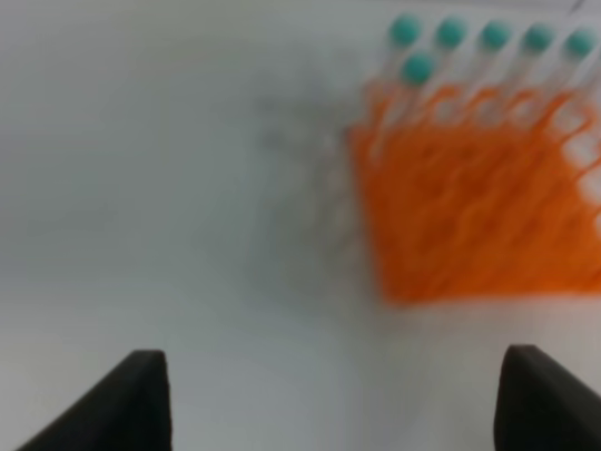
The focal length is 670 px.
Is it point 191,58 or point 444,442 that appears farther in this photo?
point 191,58

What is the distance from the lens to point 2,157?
0.49 metres

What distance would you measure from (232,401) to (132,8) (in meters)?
0.37

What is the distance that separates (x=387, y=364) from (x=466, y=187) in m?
0.14

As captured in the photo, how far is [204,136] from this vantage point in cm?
53.1

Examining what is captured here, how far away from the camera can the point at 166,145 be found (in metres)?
0.52

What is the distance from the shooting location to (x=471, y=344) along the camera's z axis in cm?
46.6

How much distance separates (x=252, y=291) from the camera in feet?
1.50

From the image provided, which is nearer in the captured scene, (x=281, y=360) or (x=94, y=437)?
(x=94, y=437)

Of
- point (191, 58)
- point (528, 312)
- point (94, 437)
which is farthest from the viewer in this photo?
point (191, 58)

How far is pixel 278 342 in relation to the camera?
0.44m

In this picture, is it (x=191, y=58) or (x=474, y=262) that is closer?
(x=474, y=262)

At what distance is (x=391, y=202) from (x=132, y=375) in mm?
373

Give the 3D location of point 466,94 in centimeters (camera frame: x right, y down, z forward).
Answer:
(14.2, -11.2, 57.6)

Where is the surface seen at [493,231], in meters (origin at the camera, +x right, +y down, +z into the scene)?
(0.133, 0.004, 0.465)

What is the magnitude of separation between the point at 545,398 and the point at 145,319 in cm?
35.9

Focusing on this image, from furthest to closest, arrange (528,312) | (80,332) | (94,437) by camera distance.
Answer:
(528,312)
(80,332)
(94,437)

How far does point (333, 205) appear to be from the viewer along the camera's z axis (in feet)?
1.69

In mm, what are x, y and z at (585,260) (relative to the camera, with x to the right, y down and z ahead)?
(209, 25, 496)

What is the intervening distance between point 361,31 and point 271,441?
0.40 metres

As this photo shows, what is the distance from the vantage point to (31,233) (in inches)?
17.90

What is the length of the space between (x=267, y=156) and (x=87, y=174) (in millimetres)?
135

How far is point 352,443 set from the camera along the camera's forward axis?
41.1 cm
